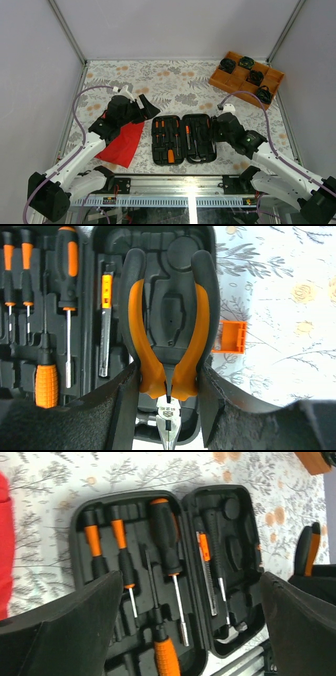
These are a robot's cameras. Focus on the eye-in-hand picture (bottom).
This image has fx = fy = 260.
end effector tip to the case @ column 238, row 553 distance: 11.2 in
